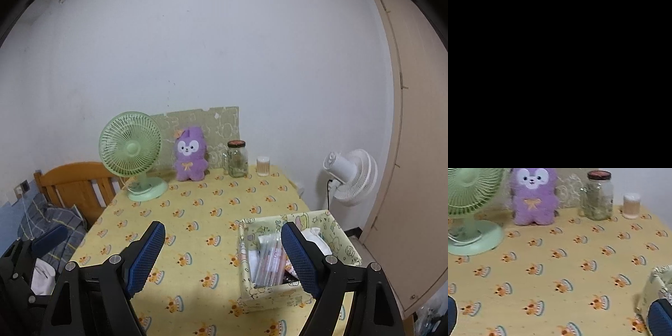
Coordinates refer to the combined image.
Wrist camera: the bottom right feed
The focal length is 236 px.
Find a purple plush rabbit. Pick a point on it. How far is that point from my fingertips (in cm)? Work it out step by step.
Where the fingertips would meet: pixel (550, 291), depth ≈ 13.1 cm
Purple plush rabbit: pixel (533, 193), depth ≈ 65.5 cm
Ahead = object depth - fingertip depth = 65.5 - 13.1 = 52.4 cm
Right of the fingertips ≈ -4.8 cm
Down from the fingertips ≈ -13.9 cm
Distance = √(ahead² + right² + down²) = √(52.4² + (-4.8)² + (-13.9)²) = 54.4 cm
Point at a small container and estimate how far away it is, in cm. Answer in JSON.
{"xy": [632, 205], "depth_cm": 69.0}
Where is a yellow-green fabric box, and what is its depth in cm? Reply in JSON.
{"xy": [657, 283], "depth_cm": 29.6}
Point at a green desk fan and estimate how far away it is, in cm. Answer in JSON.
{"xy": [460, 177], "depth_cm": 43.2}
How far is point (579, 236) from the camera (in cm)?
61.9
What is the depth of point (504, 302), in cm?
41.3
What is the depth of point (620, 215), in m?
0.733
